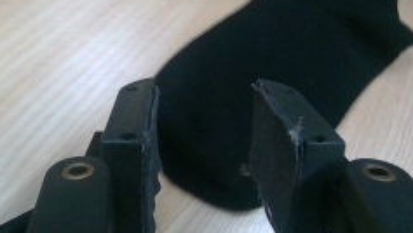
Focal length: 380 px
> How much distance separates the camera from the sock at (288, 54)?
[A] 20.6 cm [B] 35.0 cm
A
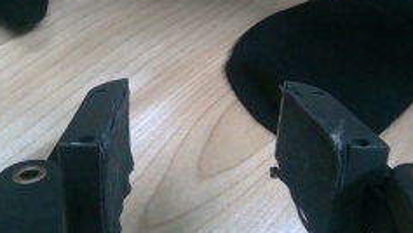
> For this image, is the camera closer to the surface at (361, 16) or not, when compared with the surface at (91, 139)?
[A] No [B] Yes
A
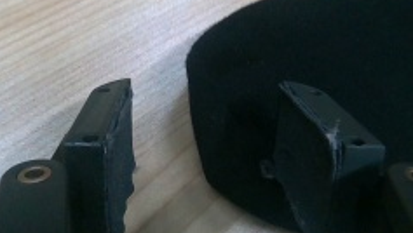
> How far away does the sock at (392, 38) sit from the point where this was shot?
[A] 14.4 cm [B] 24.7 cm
A
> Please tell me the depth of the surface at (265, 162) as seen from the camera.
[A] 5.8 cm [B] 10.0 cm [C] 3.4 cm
B
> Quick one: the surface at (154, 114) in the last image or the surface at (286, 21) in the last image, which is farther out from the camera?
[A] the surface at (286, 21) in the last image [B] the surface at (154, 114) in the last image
A
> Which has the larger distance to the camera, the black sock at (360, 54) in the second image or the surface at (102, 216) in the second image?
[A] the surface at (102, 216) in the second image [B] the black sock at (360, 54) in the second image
B
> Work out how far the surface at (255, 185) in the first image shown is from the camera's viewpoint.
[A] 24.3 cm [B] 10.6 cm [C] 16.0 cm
C
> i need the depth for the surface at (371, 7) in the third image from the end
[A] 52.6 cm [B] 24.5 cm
B
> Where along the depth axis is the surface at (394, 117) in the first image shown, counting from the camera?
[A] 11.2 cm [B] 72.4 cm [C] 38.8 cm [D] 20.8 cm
D
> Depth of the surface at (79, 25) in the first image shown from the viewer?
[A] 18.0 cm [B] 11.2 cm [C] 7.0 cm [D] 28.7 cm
A
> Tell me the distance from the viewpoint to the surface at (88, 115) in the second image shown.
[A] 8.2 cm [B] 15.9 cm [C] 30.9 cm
A
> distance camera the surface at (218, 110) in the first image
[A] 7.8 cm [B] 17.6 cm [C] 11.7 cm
B
